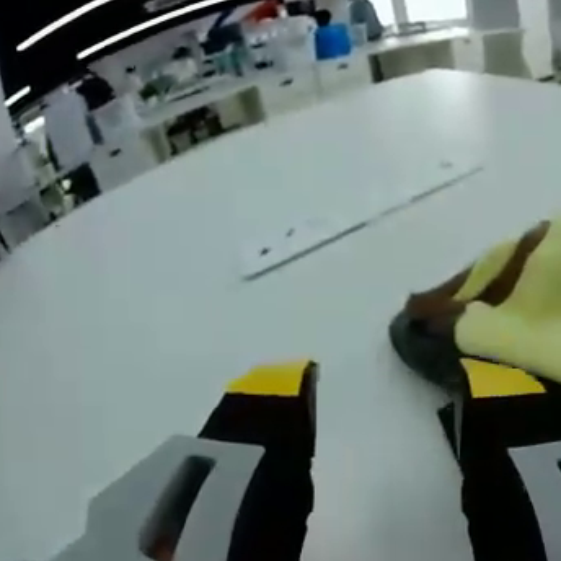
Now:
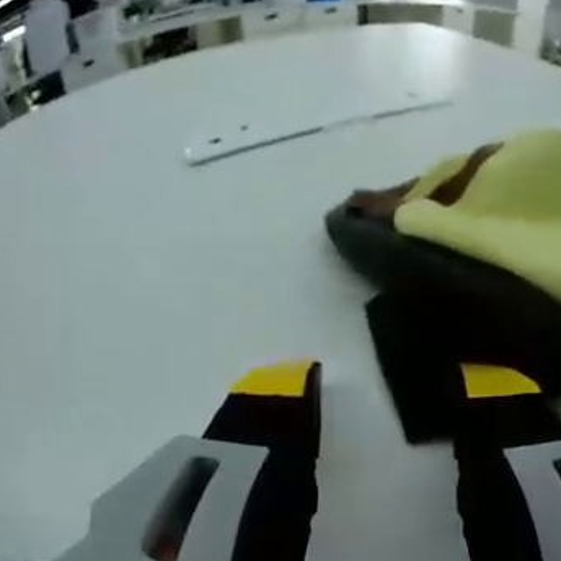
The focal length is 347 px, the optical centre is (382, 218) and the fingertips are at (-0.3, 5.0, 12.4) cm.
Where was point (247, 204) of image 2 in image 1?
[309, 319]
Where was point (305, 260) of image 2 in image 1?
[376, 371]
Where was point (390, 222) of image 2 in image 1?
[452, 341]
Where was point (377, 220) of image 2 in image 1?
[440, 338]
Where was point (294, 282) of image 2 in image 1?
[368, 392]
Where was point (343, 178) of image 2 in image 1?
[396, 277]
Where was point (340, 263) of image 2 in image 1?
[408, 372]
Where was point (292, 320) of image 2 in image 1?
[369, 425]
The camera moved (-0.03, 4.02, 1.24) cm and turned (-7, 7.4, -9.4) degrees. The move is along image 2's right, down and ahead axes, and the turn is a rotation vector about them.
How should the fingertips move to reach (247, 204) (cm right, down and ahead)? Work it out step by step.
Match in image 1: (309, 319)
Lens distortion: too large to triangulate
Estimated depth ≈ 22.6 cm
Right of the camera ≈ -9.3 cm
Down from the camera ≈ -1.0 cm
Offset = (right, down, depth) - fingertips = (-9.3, -1.0, 22.6) - (-0.3, 5.0, 12.4) = (-9.0, -6.0, 10.2) cm
Would closing now pinch that exact spot? no
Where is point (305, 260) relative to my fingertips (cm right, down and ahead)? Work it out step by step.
Match in image 1: (376, 371)
Lens distortion: too large to triangulate
Estimated depth ≈ 18.8 cm
Right of the camera = (x - centre x) * depth / focal length = (305 - 382) * 18.8 / 347 = -4.2 cm
Down from the camera = (y - centre y) * depth / focal length = (260 - 218) * 18.8 / 347 = 2.3 cm
Offset = (right, down, depth) - fingertips = (-4.2, 2.3, 18.8) - (-0.3, 5.0, 12.4) = (-3.9, -2.7, 6.4) cm
Would closing now pinch that exact spot? no
